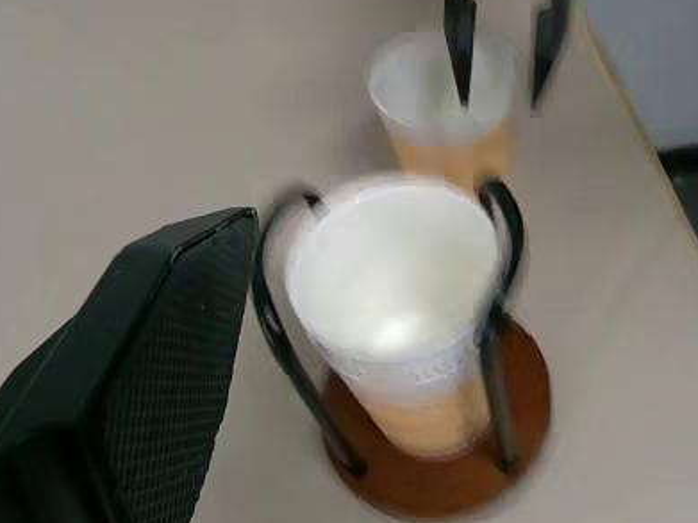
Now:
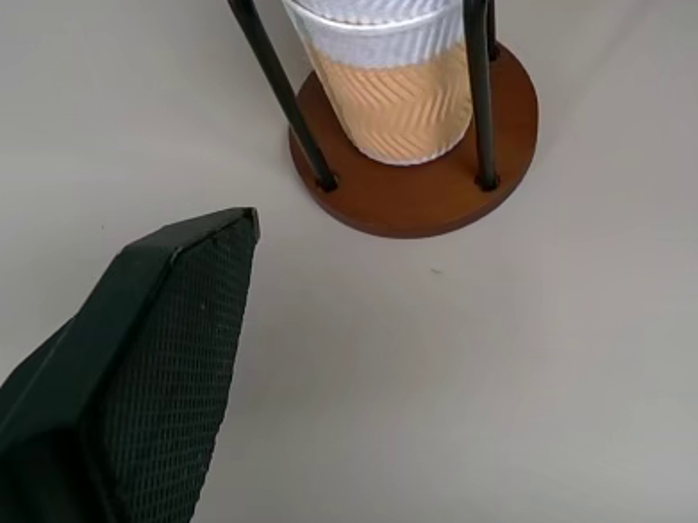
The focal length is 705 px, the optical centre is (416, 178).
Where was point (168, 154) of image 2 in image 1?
hidden
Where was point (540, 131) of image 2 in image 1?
[553, 402]
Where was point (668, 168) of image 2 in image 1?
[679, 441]
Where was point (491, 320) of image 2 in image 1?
out of view
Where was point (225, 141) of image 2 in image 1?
[261, 423]
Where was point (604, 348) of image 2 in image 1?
out of view
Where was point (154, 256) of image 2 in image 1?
on the gripper
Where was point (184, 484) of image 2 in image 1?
on the gripper
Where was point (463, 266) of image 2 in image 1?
out of view
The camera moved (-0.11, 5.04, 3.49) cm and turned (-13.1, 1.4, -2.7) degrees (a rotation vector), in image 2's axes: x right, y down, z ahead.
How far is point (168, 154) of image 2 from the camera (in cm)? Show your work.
Match in image 1: hidden, so can't triangulate
Depth ≈ 30.7 cm
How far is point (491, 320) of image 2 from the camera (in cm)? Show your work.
Match in image 1: out of view, so can't triangulate
Depth ≈ 25.9 cm
